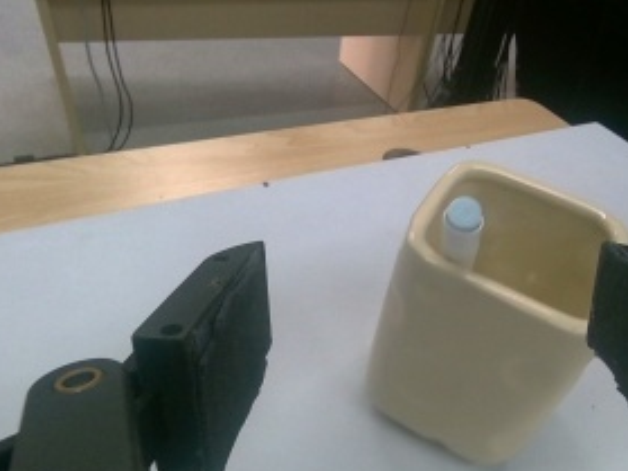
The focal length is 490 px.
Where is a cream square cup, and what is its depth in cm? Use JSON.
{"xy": [480, 354], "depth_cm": 18.1}
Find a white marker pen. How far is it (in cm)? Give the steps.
Position in the image: (464, 212)
Opposite edges: (444, 229), (479, 234)
Size in the image = √((479 - 444)² + (234 - 229)²) = 35 px
True size ≈ 1.1 cm
Depth = focal length × true size / size in the image = 490 × 1.1 / 35 = 15.4 cm
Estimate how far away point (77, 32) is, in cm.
123.8
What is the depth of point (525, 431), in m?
0.205
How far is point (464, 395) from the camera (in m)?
0.199
